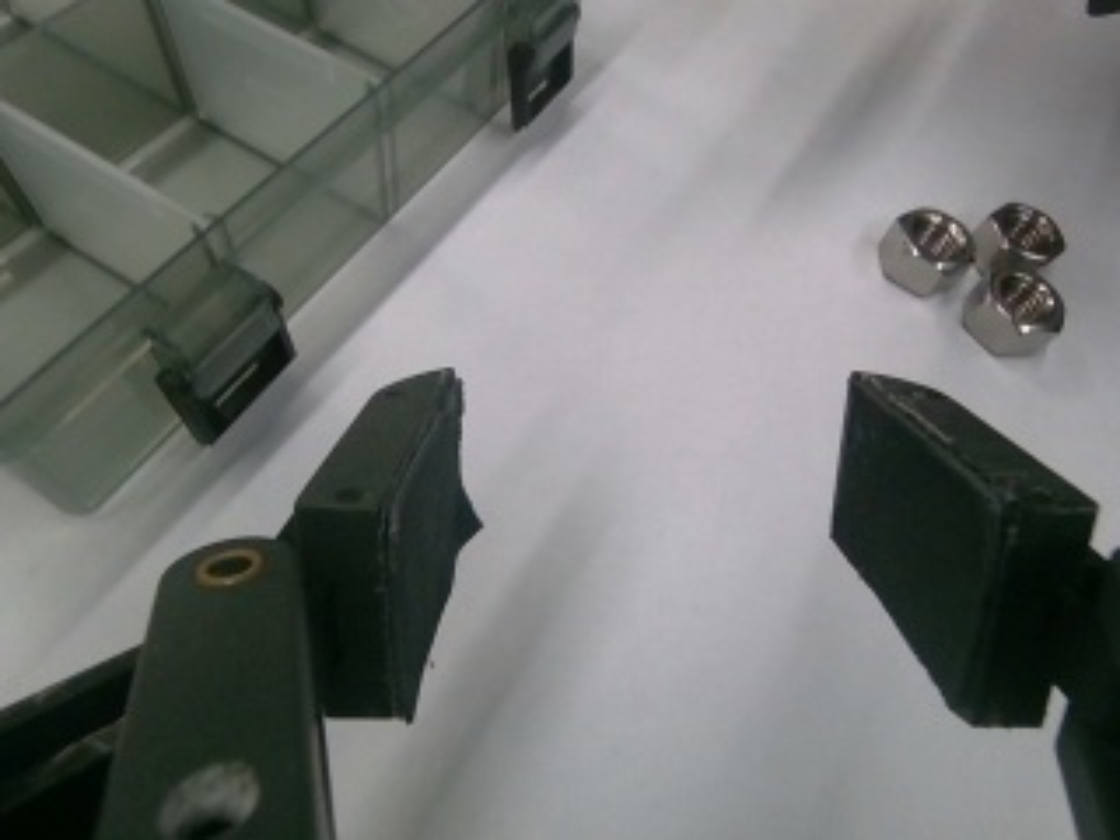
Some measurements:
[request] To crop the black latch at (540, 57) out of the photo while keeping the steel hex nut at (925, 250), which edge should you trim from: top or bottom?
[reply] top
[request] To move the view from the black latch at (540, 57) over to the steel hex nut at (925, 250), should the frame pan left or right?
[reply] right
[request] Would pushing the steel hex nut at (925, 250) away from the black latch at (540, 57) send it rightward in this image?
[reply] yes
